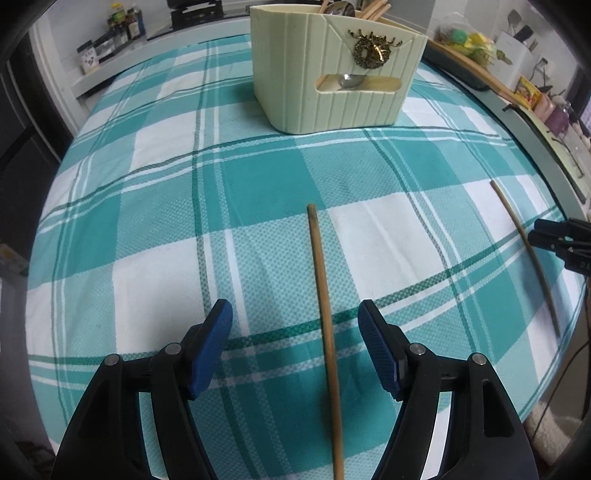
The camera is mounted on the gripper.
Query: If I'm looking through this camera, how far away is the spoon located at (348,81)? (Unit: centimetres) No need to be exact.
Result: 16 cm
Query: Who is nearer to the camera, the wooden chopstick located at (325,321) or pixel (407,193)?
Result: the wooden chopstick located at (325,321)
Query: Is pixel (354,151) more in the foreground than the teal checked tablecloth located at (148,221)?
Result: no
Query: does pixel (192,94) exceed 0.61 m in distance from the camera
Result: no
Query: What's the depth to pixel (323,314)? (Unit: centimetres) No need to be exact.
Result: 13 cm
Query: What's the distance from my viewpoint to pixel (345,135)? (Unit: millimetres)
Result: 210 mm
